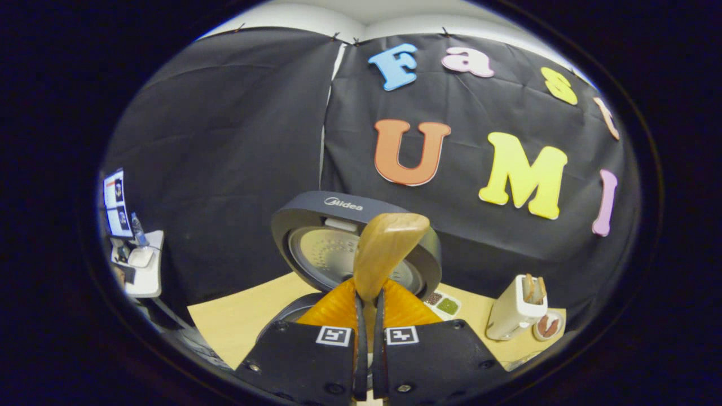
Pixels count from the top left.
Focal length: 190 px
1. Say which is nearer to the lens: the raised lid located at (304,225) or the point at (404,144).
The raised lid located at (304,225)
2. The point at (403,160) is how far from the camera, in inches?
Around 28.0 in
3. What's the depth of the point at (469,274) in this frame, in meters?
Around 0.609 m
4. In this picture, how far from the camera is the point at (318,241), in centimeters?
Around 22.0 cm
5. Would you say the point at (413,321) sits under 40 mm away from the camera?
No
